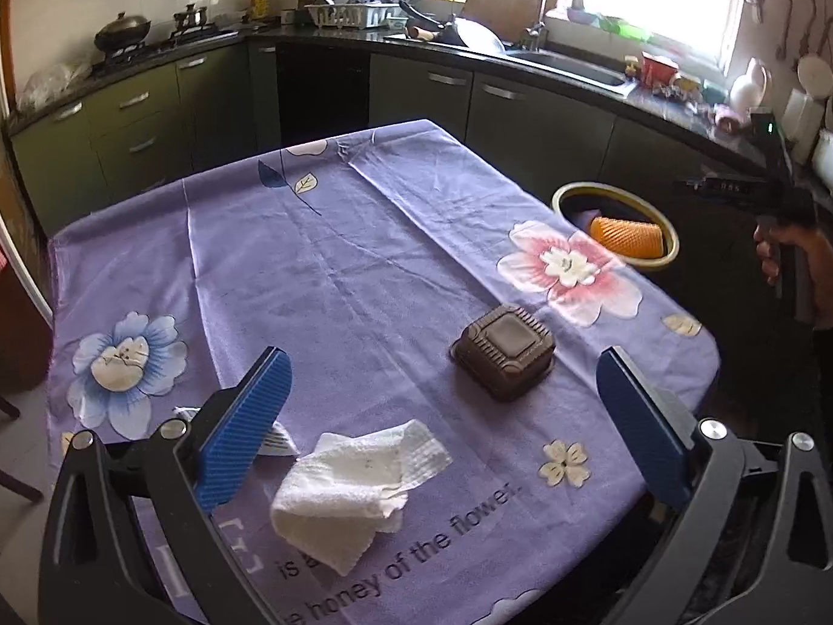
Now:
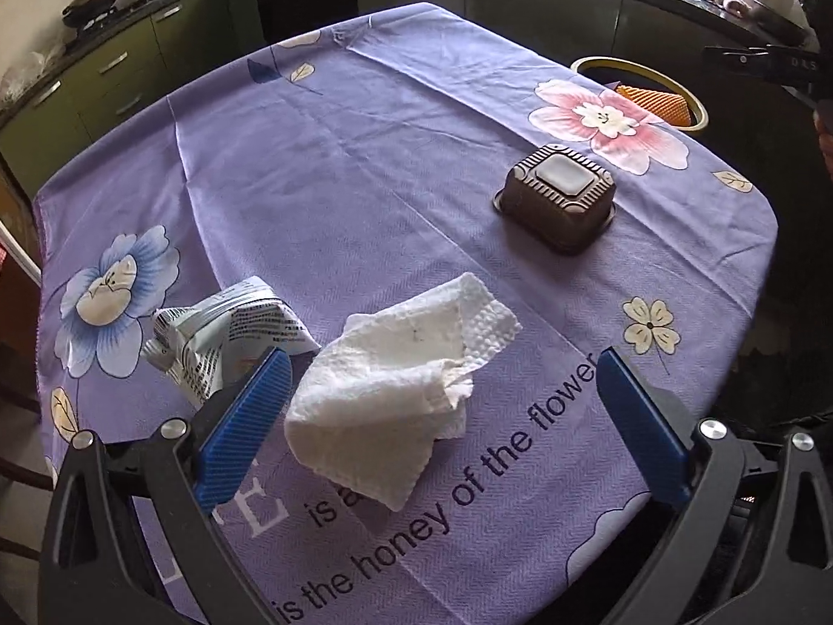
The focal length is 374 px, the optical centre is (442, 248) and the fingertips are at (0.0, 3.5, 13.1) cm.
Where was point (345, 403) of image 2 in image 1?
[314, 504]
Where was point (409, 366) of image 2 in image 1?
[360, 484]
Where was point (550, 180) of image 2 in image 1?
[496, 341]
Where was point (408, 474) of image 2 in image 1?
[354, 552]
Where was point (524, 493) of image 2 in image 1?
[438, 577]
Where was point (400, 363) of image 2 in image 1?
[354, 480]
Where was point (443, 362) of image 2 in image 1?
[381, 488]
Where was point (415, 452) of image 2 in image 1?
[360, 538]
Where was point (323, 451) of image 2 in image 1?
[294, 529]
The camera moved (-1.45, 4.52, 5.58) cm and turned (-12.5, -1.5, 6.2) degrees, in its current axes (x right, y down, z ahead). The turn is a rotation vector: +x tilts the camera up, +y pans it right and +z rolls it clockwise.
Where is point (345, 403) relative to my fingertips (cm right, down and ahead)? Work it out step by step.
In image 1: (314, 504)
Lens distortion: too large to triangulate
Depth ≈ 11.4 cm
Right of the camera ≈ -3.2 cm
Down from the camera ≈ 5.1 cm
From the fingertips = (right, down, depth) − fingertips = (-3.2, 5.1, 11.4) − (0.0, 3.5, 13.1) = (-3.2, 1.6, -1.7) cm
Between the fingers? maybe
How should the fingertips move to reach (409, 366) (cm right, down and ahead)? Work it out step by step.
In image 1: (360, 484)
Lens distortion: too large to triangulate
Depth ≈ 13.3 cm
Right of the camera = (x − centre x) × depth / focal length = (409 − 442) × 13.3 / 374 = -1.2 cm
Down from the camera = (y − centre y) × depth / focal length = (366 − 248) × 13.3 / 374 = 4.2 cm
From the fingertips = (right, down, depth) − fingertips = (-1.2, 4.2, 13.3) − (0.0, 3.5, 13.1) = (-1.2, 0.7, 0.2) cm
Between the fingers? yes
